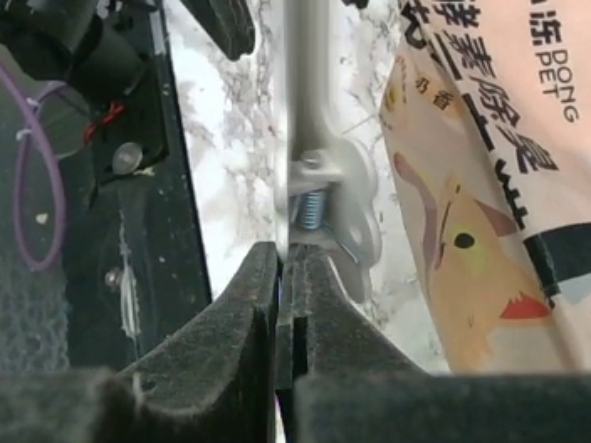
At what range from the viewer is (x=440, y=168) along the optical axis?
1.026 ft

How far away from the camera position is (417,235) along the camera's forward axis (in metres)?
0.357

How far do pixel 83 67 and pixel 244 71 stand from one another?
0.422 feet

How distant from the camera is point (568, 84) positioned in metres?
0.275

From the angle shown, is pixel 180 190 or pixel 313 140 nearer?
pixel 313 140

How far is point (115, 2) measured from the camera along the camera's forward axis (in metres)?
0.627

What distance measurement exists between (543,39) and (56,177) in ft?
1.160

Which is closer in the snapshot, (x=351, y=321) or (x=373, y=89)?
(x=351, y=321)

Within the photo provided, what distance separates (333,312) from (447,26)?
0.198 metres

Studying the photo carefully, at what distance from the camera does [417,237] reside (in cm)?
35.7

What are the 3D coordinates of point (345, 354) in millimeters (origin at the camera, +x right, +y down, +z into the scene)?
(6, 17, 86)

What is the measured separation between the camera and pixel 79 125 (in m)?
0.598

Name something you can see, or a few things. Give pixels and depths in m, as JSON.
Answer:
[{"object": "white spring clip", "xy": [303, 19], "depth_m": 0.147}, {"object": "pouch", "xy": [531, 138], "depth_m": 0.250}]

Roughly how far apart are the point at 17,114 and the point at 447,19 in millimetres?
504

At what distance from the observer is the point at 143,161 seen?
54.2 centimetres

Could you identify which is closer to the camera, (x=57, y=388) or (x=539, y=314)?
(x=57, y=388)

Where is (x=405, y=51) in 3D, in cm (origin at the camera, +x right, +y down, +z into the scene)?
(5.1, -7.9, 30.0)

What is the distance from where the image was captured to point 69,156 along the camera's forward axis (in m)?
0.591
